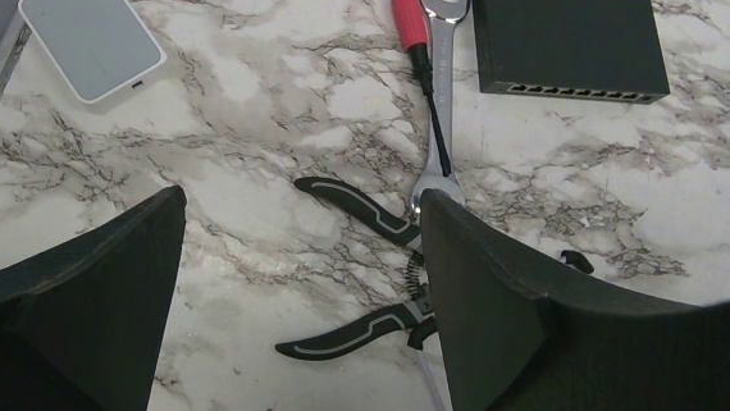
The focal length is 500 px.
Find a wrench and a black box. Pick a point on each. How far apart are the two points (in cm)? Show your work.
Wrench: pixel (443, 14), depth ≈ 43.2 cm
Black box: pixel (552, 40), depth ≈ 41.6 cm
Gap across the image ≈ 9.1 cm
Depth gap = 43.2 - 41.6 = 1.6 cm
Straight-line distance = √(gap across the image² + depth gap²) = √(9.1² + 1.6²) = 9.2 cm
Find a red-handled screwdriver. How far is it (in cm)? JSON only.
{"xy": [410, 18], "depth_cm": 41.6}
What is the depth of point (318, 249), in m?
0.36
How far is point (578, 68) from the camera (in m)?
0.41
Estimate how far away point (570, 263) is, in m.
0.38
